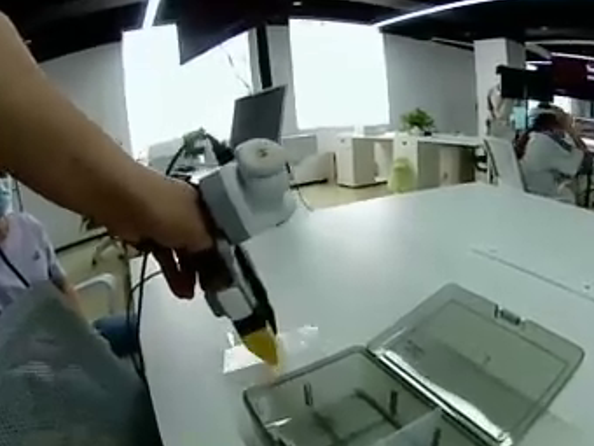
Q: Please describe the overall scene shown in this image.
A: The image shows an indoor office-like space with white furniture, bright windows and strip lights on a dark ceiling. In the foreground, an arm extends towards a handheld device with a yellow tip, above a table that holds an open, translucent hinged container. Other people are partly visible at the left and right sides.
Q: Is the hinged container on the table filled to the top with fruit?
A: No, it is not.
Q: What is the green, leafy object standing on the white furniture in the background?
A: A plant.
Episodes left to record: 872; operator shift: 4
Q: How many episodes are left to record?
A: 872 episodes
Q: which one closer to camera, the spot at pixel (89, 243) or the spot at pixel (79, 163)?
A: the spot at pixel (79, 163)
